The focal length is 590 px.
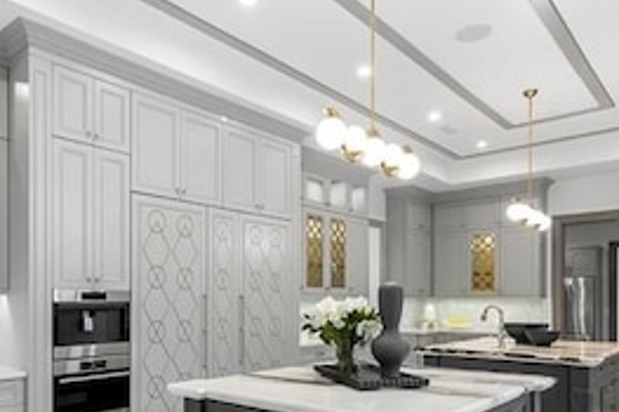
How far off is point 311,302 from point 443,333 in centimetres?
277

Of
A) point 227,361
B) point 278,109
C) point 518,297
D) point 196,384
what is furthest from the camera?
point 518,297

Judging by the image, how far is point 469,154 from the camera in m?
8.01

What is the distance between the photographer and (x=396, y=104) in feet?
20.2

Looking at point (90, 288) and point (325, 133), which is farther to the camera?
point (90, 288)

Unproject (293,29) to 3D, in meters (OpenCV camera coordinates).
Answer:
(-0.15, -1.19, 4.45)

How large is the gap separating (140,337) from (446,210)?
563 centimetres

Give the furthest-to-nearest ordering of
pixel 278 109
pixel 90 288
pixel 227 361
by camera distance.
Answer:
pixel 278 109, pixel 227 361, pixel 90 288

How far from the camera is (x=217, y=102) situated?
493 cm

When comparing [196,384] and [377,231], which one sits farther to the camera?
[377,231]

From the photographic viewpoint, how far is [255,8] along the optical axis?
412 cm

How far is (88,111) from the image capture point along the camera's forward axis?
3.94 m

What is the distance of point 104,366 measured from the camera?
376cm

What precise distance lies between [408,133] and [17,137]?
14.7 ft

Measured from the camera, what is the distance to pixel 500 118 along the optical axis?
21.7ft

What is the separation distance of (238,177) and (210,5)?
58.4 inches

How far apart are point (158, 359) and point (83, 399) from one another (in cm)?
66

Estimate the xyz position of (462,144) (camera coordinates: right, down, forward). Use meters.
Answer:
(1.77, -0.65, 7.57)

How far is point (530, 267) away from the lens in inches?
310

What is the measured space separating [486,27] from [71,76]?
284 cm

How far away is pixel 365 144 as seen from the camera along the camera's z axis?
315cm

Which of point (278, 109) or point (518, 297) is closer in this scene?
point (278, 109)

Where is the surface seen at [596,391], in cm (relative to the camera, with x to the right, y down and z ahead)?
(211, 141, 447)
